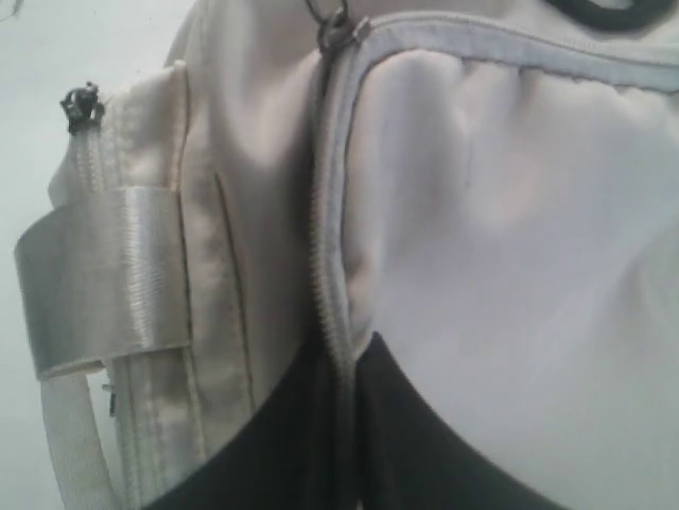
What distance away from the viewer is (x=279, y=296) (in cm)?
11.8

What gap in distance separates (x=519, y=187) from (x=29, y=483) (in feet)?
0.766

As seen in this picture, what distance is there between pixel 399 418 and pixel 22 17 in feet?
0.973

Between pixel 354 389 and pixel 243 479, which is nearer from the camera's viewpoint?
pixel 243 479

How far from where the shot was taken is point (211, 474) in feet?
0.216

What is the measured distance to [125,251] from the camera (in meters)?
0.121

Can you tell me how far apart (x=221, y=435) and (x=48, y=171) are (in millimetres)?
196

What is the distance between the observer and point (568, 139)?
180 millimetres

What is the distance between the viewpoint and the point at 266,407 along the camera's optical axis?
0.084m

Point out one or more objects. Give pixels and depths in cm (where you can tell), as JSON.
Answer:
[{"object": "slider", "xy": [333, 33]}, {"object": "white webbing strap", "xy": [106, 276], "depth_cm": 12.0}]

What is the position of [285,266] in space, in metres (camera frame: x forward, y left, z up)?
(0.118, 0.012, -0.007)

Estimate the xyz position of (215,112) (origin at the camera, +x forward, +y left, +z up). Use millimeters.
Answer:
(120, 28, 28)

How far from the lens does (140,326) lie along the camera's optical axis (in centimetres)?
11.7

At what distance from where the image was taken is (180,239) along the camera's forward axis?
12.7 centimetres

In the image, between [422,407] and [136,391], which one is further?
[136,391]

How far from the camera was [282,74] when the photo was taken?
125 millimetres

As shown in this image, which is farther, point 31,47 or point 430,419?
point 31,47

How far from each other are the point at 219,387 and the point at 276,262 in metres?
0.032
